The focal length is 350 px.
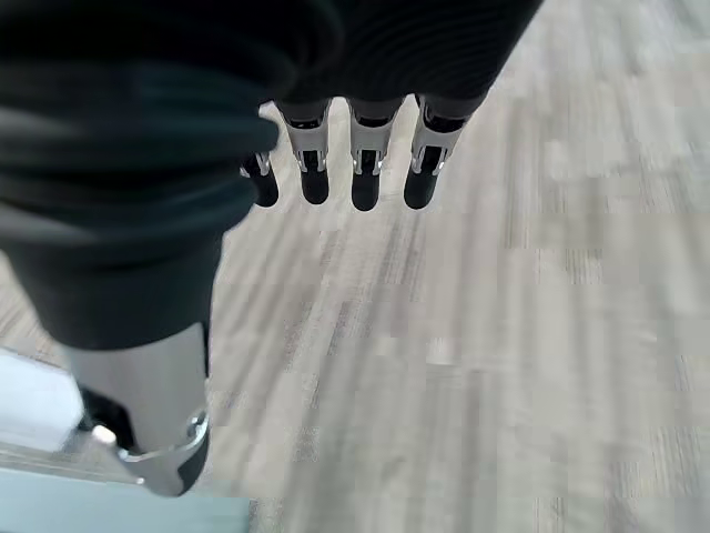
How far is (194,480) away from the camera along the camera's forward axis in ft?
0.296

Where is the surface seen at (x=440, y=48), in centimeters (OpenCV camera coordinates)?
(2.2, -5.0, 7.4)

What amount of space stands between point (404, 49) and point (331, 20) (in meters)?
0.020

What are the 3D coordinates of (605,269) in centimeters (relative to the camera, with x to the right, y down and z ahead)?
(45.2, -2.5, 58.8)

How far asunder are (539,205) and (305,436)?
63.2 centimetres

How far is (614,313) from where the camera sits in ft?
1.798

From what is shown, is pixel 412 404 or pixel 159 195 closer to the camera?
pixel 159 195

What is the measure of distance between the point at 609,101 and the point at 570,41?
276 millimetres

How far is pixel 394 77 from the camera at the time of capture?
3.27 inches

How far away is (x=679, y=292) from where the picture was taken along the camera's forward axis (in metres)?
0.529

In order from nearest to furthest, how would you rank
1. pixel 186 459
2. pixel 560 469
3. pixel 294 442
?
pixel 186 459
pixel 560 469
pixel 294 442

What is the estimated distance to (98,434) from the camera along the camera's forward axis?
6.3 centimetres

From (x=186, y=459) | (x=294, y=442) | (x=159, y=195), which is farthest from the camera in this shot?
(x=294, y=442)

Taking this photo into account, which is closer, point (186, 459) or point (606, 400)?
point (186, 459)

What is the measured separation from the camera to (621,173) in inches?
26.16

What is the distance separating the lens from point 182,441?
7.2cm

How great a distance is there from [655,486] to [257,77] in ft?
2.047

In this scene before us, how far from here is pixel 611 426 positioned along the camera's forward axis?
1.565 ft

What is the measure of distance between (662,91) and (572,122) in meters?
0.185

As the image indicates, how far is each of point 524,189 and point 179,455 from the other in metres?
0.814

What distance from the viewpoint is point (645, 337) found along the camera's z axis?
51.7cm

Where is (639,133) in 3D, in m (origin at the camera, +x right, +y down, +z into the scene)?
(0.610, -0.303, 0.696)

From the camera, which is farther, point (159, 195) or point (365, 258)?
point (365, 258)
